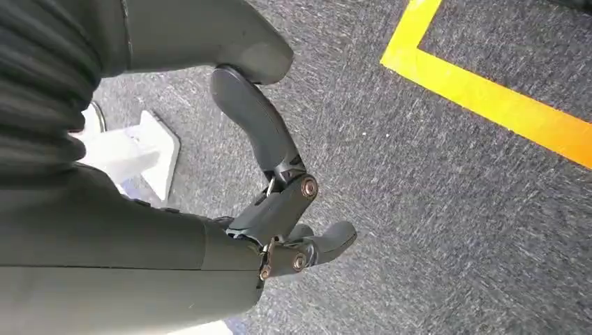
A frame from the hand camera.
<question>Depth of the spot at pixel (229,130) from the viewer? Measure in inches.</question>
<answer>~36.8 inches</answer>
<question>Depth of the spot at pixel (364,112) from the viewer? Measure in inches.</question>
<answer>~25.6 inches</answer>
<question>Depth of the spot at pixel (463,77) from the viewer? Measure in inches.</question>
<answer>~20.8 inches</answer>
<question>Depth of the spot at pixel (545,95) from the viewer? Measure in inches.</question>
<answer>~18.3 inches</answer>
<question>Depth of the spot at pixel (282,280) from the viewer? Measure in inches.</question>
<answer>~35.7 inches</answer>
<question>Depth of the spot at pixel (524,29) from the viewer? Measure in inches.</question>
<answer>~18.3 inches</answer>
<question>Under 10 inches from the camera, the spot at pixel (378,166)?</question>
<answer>no</answer>
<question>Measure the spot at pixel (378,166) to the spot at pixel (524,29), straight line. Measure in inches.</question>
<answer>~13.2 inches</answer>
